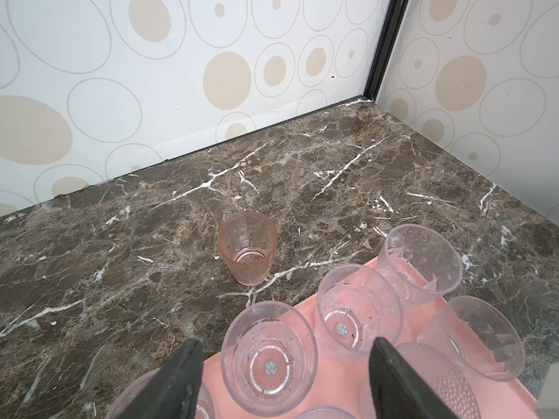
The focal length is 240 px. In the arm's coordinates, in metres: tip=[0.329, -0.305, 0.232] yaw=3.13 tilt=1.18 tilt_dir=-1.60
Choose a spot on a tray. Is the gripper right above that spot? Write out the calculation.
Tray: at (505, 400)
Going straight down, the gripper lands at: (272, 409)
Offset right in the image ≈ 0.260 m
Offset up in the image ≈ 0.005 m
Image right, in the arm's axes = (cos(yaw), sin(yaw)) = (cos(3.13), sin(3.13)) = (-1.000, 0.012)
Image up, in the arm's axes = (-sin(yaw), cos(yaw)) = (-0.012, -1.000)
Move = offset right × image right + offset up × image up = 0.260 × (-1.000, 0.012) + 0.005 × (-0.012, -1.000) = (-0.260, -0.002) m
Goal = tip + move = (0.329, -0.305) + (-0.260, -0.002) = (0.069, -0.307) m
Length of the move = √((-0.260)² + (-0.002)²) = 0.260 m
Lined up (within 0.02 m)? 0.260 ≥ 0.02, so no
